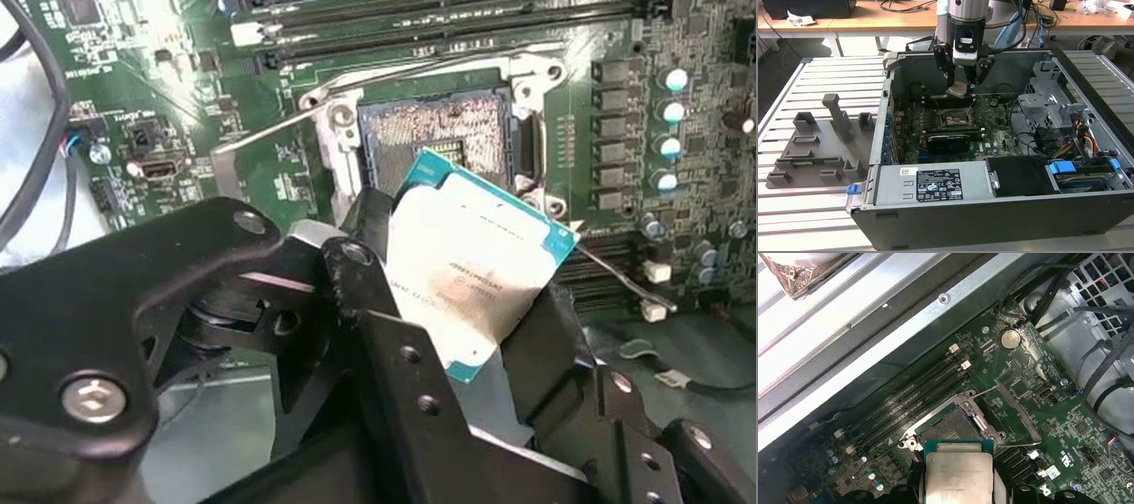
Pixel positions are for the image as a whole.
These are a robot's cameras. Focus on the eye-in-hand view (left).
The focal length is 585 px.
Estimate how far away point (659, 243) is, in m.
0.247
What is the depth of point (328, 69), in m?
0.220
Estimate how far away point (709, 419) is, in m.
0.225
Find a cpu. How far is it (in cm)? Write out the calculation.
Location: (477, 272)
Edge pixels: (392, 211), (524, 313)
Span in pixels = sqrt((524 - 392)^2 + (313 - 211)^2) = 167 px
Actual span: about 4.4 cm
Distance from the camera = focal length * actual span / span in pixels = 585 * 4.4 / 167 = 15.4 cm
